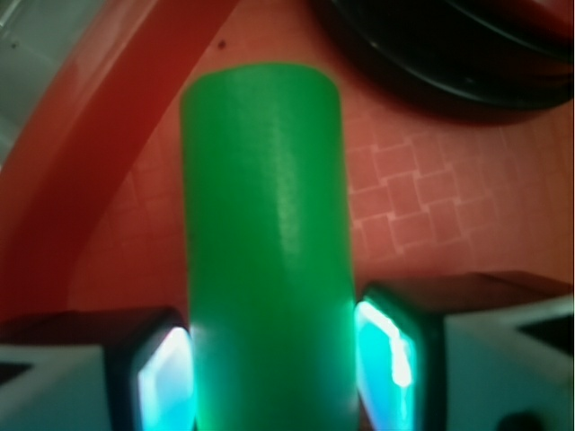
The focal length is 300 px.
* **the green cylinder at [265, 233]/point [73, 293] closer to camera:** The green cylinder at [265, 233].
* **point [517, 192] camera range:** 6.7 cm.
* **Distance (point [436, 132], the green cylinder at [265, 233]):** 5.2 cm.
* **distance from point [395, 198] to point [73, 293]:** 7.9 cm.
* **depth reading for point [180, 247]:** 6.8 cm.
